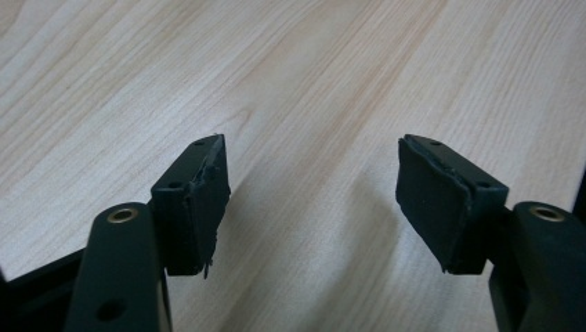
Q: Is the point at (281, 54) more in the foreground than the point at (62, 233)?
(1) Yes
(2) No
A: (2) No
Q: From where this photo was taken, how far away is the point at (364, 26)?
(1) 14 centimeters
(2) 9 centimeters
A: (1) 14 centimeters
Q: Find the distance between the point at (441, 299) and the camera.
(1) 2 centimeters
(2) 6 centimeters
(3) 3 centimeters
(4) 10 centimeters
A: (4) 10 centimeters
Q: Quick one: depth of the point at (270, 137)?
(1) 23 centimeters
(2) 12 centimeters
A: (2) 12 centimeters
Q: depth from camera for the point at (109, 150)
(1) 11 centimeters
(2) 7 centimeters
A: (1) 11 centimeters
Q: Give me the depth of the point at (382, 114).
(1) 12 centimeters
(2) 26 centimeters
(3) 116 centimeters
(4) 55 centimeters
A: (1) 12 centimeters
